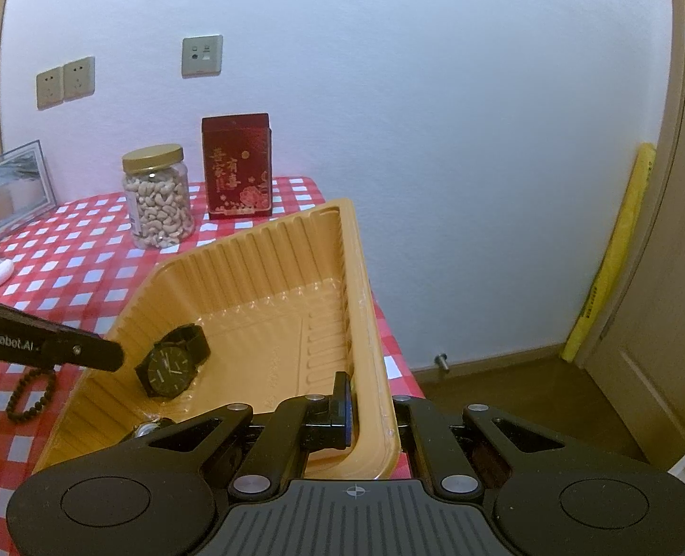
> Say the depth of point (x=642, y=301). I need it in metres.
0.996 metres
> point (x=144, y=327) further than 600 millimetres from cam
no
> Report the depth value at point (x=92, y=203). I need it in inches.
24.6 inches
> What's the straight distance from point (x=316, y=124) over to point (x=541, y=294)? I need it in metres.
0.982 metres
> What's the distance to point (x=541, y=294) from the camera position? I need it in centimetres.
115.9 centimetres
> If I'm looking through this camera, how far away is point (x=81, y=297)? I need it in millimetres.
352 millimetres
